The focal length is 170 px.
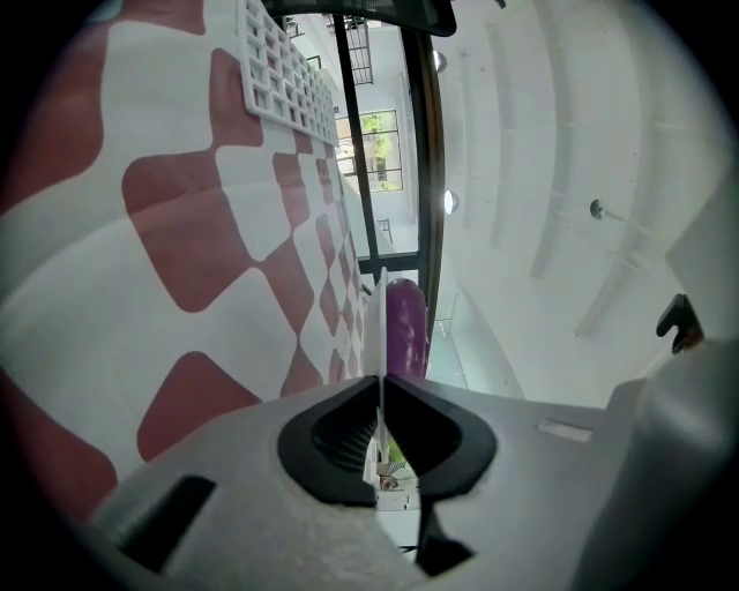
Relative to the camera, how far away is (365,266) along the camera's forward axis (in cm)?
65.3

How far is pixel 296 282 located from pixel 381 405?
154 mm

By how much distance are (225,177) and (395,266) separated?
0.601 meters

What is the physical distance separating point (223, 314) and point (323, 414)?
3.48 inches

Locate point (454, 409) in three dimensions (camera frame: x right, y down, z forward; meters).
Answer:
(0.036, 0.050, 0.063)

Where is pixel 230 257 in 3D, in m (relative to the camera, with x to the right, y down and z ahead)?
(-0.096, -0.024, 0.099)

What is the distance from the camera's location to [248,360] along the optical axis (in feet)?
0.358

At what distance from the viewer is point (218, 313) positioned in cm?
8.8

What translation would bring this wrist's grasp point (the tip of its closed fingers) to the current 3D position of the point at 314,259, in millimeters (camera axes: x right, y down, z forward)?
(-90, -103, 132)

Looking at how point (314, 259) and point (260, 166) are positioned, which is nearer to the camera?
point (260, 166)

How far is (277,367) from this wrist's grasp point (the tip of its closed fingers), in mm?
100

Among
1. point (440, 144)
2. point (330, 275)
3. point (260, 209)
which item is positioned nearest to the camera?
point (260, 209)

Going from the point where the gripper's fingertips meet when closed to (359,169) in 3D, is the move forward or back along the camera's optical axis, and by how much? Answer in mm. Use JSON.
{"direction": "forward", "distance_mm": 331}

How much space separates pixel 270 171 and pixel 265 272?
0.101 metres

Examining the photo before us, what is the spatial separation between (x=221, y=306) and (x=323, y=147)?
0.340 metres

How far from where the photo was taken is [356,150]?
0.411m

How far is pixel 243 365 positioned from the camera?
4.05 inches

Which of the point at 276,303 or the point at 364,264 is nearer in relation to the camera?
the point at 276,303

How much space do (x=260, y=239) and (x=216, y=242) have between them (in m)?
0.046

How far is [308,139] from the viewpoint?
208mm

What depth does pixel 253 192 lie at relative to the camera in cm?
11.6

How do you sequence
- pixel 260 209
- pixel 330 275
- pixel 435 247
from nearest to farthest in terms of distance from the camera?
pixel 260 209
pixel 330 275
pixel 435 247

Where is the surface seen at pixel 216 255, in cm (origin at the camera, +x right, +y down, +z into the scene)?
(-9.7, -2.4, 8.7)

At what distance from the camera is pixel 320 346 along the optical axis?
0.786 ft

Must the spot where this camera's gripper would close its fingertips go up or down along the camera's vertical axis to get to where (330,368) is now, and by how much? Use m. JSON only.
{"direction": "down", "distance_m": 0.071}

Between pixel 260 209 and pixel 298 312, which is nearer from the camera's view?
pixel 260 209

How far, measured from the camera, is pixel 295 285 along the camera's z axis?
0.610 feet
